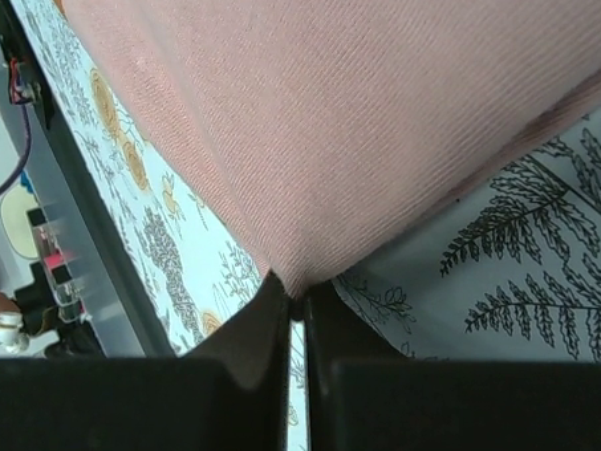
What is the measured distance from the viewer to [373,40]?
0.310 ft

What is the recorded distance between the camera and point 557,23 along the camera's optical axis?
6.9 cm

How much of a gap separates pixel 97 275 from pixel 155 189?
0.34 metres

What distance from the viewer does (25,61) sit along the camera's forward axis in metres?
0.44

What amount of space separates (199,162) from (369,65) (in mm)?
71

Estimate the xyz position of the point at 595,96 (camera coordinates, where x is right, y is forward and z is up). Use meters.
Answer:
(0.040, 0.069, 0.018)

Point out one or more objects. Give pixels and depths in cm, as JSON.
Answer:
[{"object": "pink cloth", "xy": [410, 49], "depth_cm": 8.9}]

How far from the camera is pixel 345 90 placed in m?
0.10

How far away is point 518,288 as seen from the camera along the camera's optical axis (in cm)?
9.3

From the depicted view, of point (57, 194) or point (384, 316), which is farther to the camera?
point (57, 194)

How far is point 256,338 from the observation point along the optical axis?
8.8 cm

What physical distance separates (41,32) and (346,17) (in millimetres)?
336

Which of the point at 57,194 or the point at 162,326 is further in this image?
the point at 57,194

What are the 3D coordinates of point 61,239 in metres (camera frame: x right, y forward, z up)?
(-0.345, 0.753, -0.020)

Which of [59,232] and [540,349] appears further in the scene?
[59,232]

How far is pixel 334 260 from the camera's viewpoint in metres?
0.12

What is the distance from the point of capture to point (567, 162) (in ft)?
0.25

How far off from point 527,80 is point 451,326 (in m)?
0.06
